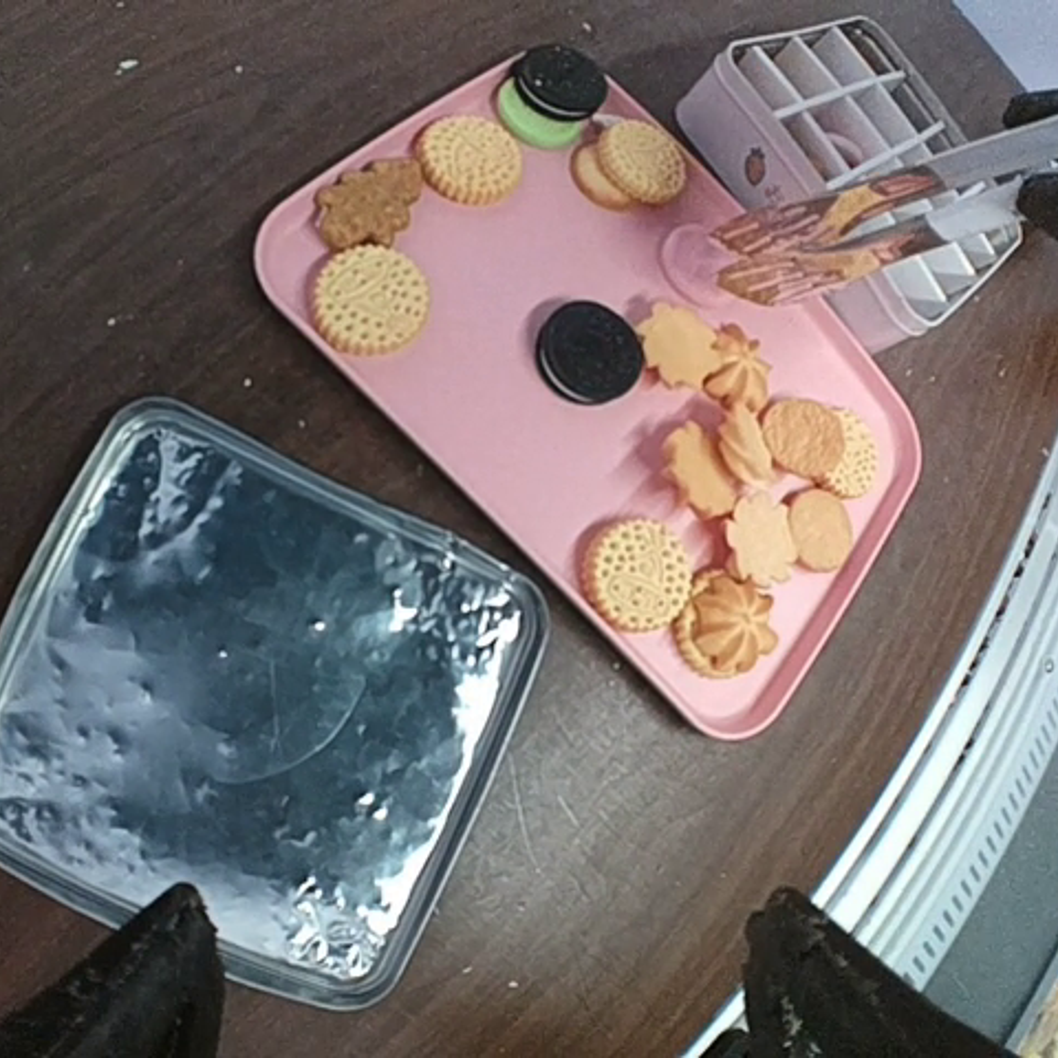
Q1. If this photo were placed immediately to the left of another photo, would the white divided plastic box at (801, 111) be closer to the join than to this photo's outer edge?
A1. yes

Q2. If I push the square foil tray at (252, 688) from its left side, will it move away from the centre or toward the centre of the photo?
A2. toward the centre

